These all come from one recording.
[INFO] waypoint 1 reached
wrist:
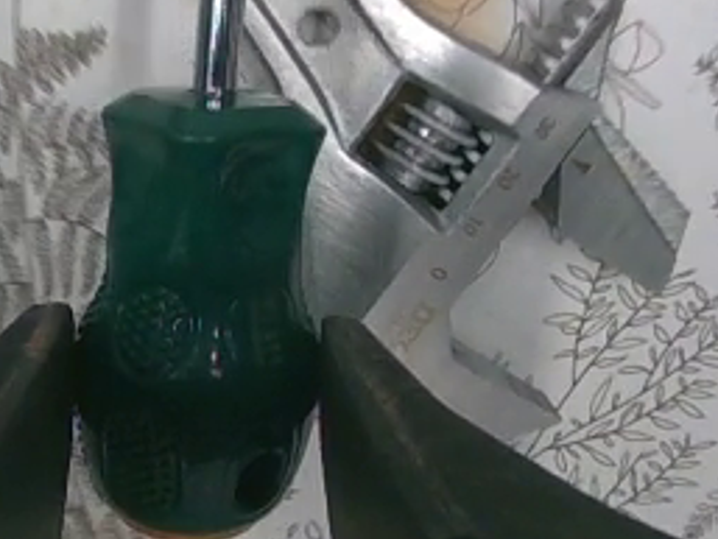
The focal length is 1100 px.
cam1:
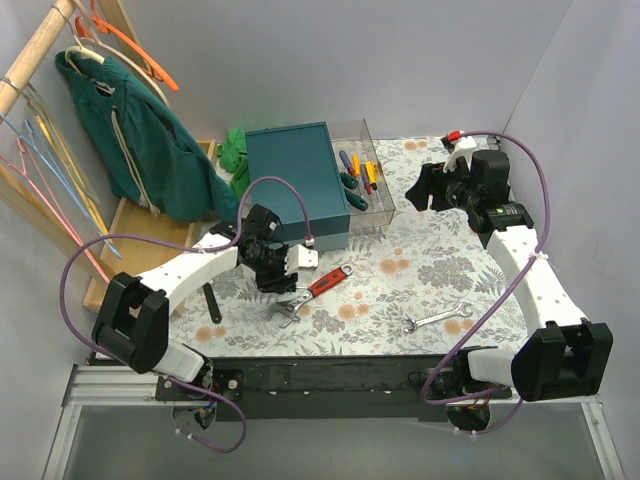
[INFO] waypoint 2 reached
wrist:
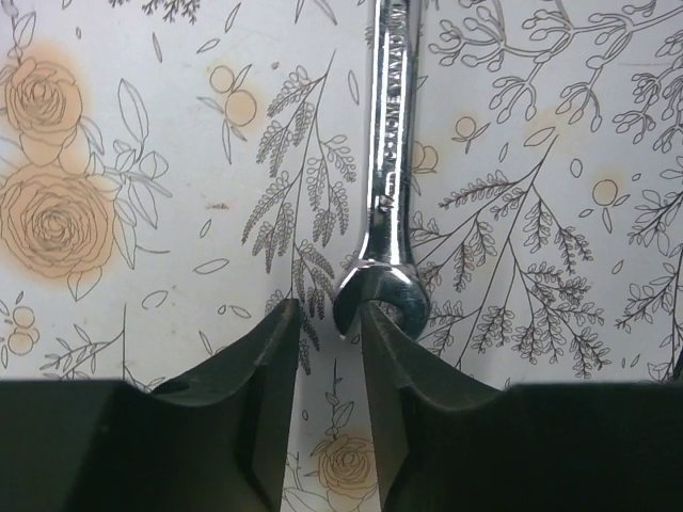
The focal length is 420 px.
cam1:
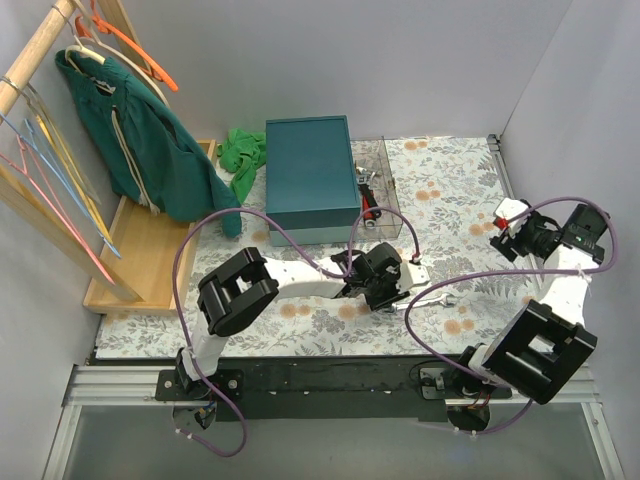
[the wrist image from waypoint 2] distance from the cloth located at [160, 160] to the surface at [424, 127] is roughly 91 mm
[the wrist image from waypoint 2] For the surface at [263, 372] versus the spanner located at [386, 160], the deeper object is the spanner located at [386, 160].
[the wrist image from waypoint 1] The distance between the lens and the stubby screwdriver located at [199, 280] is 136 mm.
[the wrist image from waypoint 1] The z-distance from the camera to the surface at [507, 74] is 184 mm.
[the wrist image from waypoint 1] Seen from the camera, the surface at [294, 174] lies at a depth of 138 mm.
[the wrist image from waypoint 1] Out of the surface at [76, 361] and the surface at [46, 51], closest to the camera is the surface at [76, 361].
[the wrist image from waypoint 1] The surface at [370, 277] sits 193 mm from the camera.
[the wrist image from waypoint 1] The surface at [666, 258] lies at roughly 200 mm from the camera.
